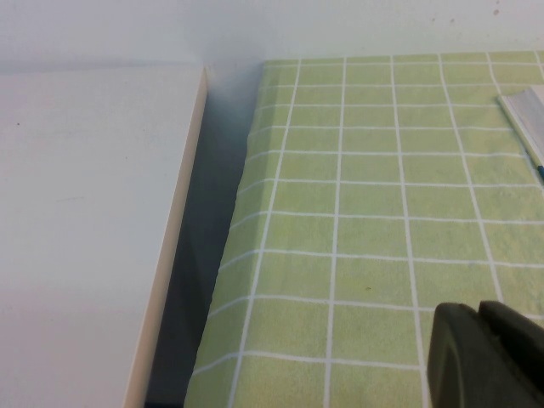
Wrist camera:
Q1. What's the camera depth reading for the point at x=173, y=70?
A1. 22.5 in.

Q2. What's the range from the camera to the point at x=442, y=59?
A2. 21.1 in.

Q3. How far is the point at x=314, y=316 from me, looking through this camera?
A3. 11.8 in.

Q4. whether the point at x=161, y=36 is farther from the viewer than the point at x=111, y=246
Write 1 for yes and 0 for no.
A4. 1

